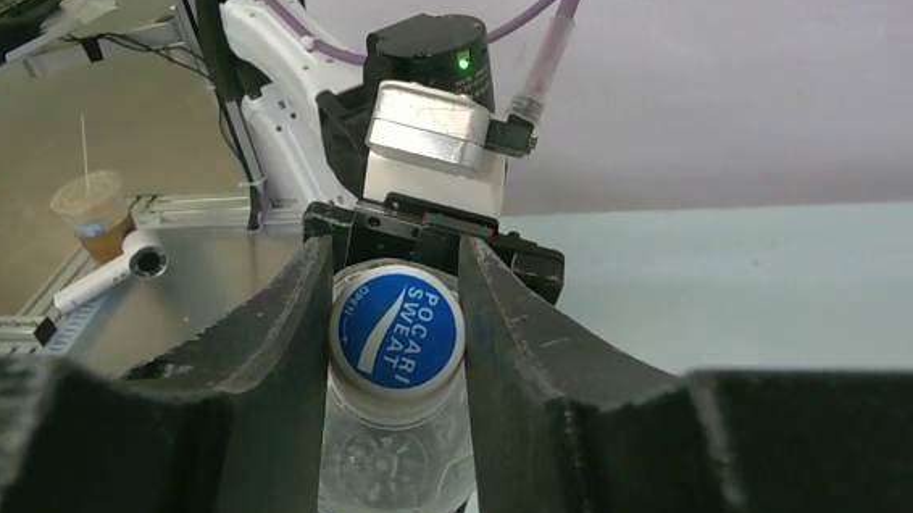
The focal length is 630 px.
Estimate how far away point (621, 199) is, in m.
0.904
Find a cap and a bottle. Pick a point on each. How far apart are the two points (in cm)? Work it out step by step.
Cap: pixel (399, 321), depth ≈ 13.6 cm
Bottle: pixel (399, 471), depth ≈ 15.4 cm
Offset in the image plane ≈ 4.1 cm
Depth offset = 15.4 − 13.6 = 1.8 cm
Total distance = √(offset in the image plane² + depth offset²) = √(4.1² + 1.8²) = 4.5 cm
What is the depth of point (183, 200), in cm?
103.9
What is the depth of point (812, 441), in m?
0.032
